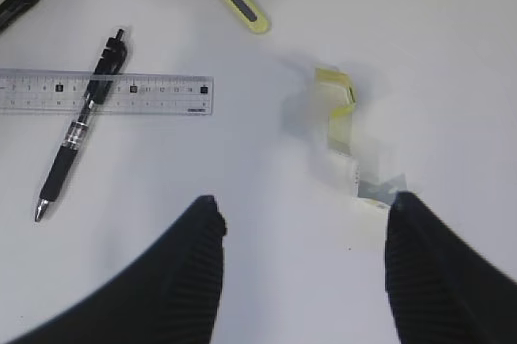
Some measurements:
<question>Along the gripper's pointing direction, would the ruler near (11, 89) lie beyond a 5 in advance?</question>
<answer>Yes</answer>
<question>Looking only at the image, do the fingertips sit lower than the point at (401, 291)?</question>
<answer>No</answer>
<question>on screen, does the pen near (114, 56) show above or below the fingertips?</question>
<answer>Above</answer>
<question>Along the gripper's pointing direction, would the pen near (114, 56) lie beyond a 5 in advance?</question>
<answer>Yes</answer>
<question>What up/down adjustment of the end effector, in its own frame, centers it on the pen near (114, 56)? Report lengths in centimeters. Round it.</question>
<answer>Down by 4 cm</answer>
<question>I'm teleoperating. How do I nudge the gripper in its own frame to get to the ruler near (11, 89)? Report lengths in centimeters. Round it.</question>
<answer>Left by 20 cm, down by 6 cm and forward by 23 cm</answer>
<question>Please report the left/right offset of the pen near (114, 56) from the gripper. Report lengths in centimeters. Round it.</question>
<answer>Left by 13 cm</answer>
